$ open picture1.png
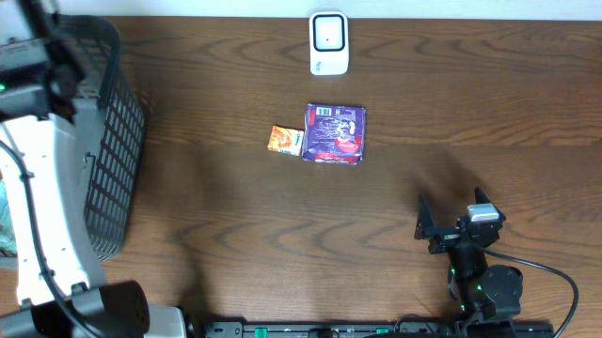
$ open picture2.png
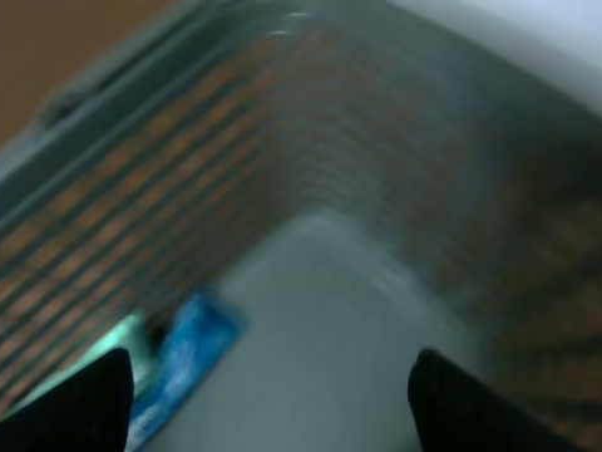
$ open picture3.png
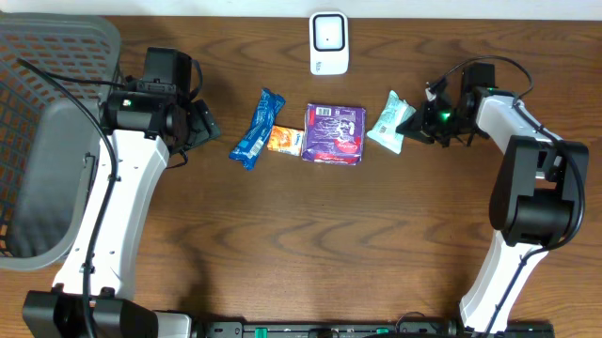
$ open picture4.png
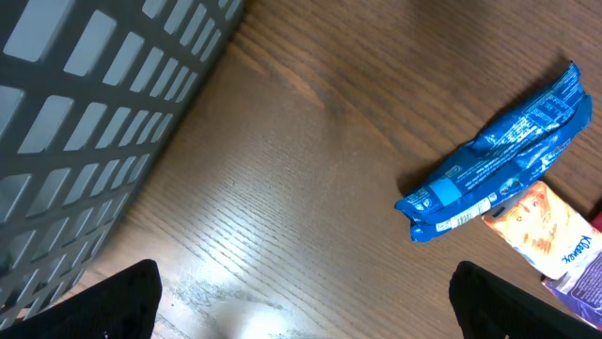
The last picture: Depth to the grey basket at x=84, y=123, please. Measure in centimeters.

14.3

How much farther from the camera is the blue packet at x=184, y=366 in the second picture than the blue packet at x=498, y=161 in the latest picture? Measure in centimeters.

11.1

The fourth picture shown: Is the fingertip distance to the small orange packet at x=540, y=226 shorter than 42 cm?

Yep

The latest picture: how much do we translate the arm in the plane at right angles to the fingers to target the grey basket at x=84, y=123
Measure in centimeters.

left 10.2 and up 2.9

